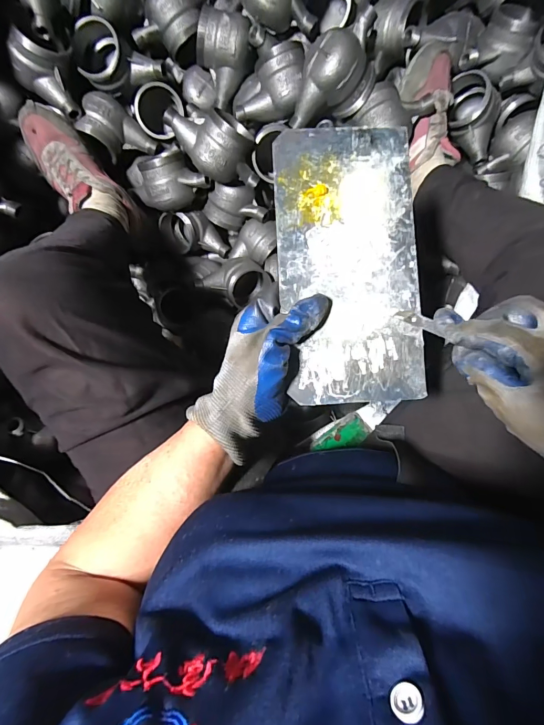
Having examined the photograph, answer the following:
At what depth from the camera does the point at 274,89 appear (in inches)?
20.62

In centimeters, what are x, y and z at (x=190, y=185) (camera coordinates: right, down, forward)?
(-13.2, -28.8, 58.4)

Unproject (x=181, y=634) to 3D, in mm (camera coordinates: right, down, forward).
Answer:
(-40, 119, 157)

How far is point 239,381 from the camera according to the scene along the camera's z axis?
0.897 ft

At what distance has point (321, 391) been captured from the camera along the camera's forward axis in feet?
0.98

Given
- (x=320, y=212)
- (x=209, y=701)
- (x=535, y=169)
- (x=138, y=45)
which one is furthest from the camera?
(x=138, y=45)

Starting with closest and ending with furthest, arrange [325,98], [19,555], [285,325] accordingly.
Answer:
[285,325], [19,555], [325,98]

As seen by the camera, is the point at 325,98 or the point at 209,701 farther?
the point at 325,98

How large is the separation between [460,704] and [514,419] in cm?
17.0

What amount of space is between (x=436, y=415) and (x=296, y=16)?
1.928ft

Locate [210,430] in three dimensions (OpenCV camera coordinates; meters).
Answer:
(-0.047, 0.052, 0.275)

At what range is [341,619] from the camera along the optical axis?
0.522 feet

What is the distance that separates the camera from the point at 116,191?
550 mm

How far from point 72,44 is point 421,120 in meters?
0.52

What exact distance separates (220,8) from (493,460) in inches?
29.23

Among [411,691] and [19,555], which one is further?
[19,555]

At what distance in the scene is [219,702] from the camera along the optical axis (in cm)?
12.1

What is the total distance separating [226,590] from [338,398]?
16.8 cm

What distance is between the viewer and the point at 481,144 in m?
0.57

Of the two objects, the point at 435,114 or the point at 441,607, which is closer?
the point at 441,607

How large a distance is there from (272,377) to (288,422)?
21.8 centimetres

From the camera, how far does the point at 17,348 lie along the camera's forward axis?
10.28 inches

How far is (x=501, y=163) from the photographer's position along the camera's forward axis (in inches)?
22.20
